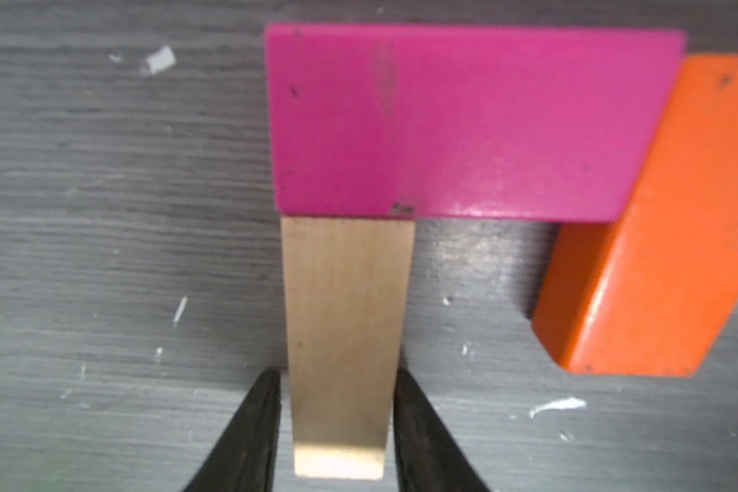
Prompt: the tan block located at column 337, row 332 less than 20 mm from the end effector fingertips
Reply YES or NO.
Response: NO

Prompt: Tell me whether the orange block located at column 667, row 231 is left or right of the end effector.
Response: Right!

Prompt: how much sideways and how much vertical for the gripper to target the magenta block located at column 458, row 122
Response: Move 19 mm right and 77 mm up.

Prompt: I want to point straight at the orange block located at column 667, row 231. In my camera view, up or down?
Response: Looks like up.

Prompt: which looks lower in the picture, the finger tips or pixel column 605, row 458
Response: Pixel column 605, row 458 is lower in the picture.

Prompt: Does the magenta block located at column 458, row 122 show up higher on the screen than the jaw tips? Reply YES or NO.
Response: YES.

